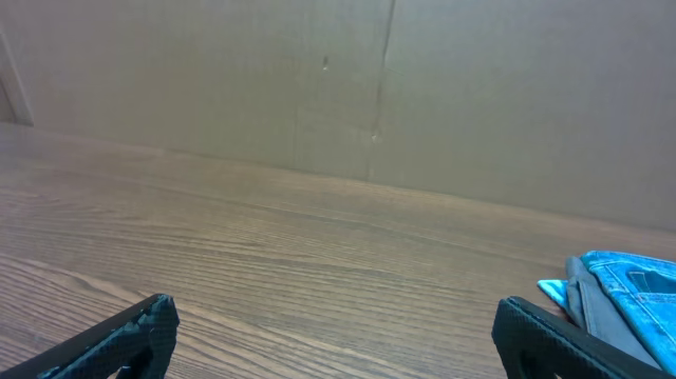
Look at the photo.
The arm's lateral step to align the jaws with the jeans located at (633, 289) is 282 millimetres right.
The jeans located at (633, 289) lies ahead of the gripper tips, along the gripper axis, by 183 millimetres.
